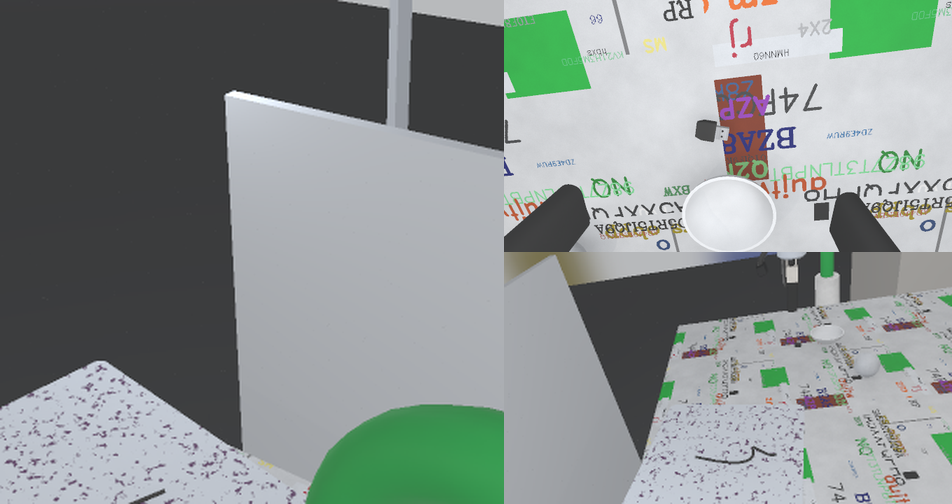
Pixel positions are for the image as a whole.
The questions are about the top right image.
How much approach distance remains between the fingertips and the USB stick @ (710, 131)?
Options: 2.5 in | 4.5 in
4.5 in
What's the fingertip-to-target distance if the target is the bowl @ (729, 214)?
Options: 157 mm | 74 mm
157 mm
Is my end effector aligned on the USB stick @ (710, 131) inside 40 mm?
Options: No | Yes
Yes
